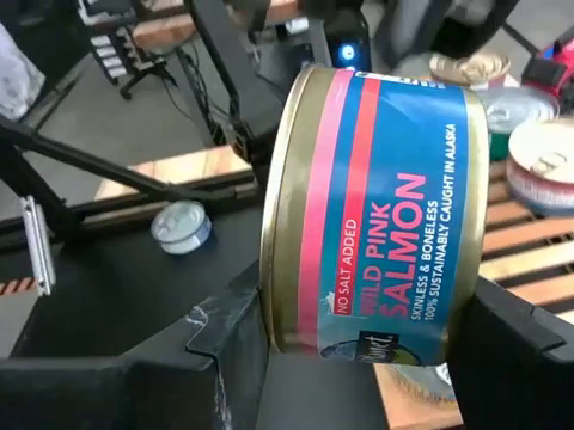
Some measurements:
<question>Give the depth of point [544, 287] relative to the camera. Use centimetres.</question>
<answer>From the viewpoint of this photo, point [544, 287] is 26.4 centimetres away.</answer>
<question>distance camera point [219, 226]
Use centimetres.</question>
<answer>From the viewpoint of this photo, point [219, 226] is 64.9 centimetres away.</answer>
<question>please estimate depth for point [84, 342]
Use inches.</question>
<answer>The distance from the camera to point [84, 342] is 21.7 inches.</answer>
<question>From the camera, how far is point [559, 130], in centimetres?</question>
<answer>The camera sees point [559, 130] at a depth of 30.9 centimetres.</answer>
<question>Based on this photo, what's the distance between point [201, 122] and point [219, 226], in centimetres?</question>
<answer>Point [201, 122] and point [219, 226] are 124.5 centimetres apart.</answer>
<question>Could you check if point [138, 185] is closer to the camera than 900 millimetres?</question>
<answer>Yes.</answer>
